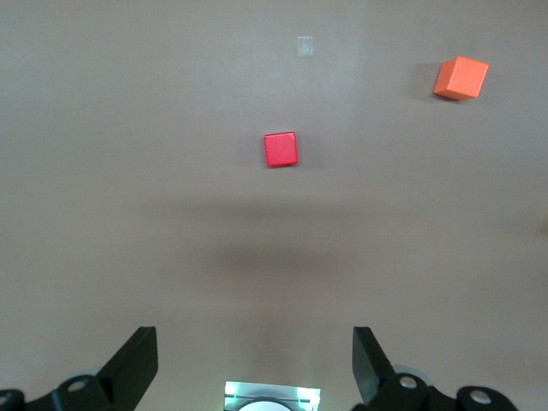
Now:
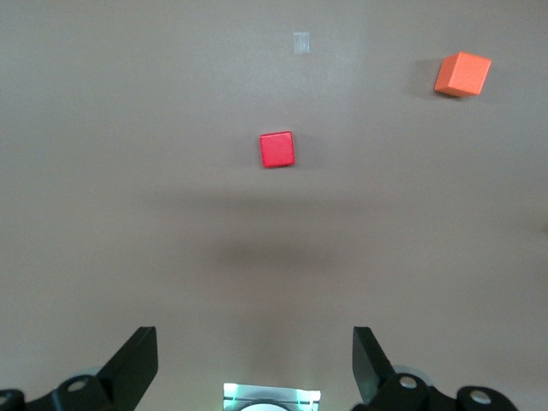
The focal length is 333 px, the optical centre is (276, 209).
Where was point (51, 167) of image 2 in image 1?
[60, 165]
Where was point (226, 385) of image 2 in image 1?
[227, 383]
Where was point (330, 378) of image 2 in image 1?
[331, 377]
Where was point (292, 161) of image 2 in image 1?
[295, 161]
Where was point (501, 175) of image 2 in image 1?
[498, 176]
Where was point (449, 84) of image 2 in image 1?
[448, 87]
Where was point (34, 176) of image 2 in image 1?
[43, 174]
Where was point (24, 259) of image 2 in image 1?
[31, 255]
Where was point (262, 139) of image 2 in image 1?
[266, 138]
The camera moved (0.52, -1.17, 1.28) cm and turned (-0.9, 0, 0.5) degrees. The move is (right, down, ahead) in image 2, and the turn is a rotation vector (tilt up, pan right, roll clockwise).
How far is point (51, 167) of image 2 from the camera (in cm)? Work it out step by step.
Same point in image 1: (60, 165)
Lens distortion: small
With the camera's turn undone = (60, 165) rotated by (0.9, 0, -0.5) degrees = (59, 162)
Shift in x = 59 − 51 = 8 px, too small to triangulate
Depth by eye ≈ 55.8 cm
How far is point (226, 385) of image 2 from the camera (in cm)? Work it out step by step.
Same point in image 1: (227, 383)
Lens distortion: small
With the camera's turn undone = (227, 383) rotated by (0.9, 0, -0.5) degrees = (229, 377)
Shift in y = 377 − 385 = -8 px, too small to triangulate
Depth by eye ≈ 67.1 cm
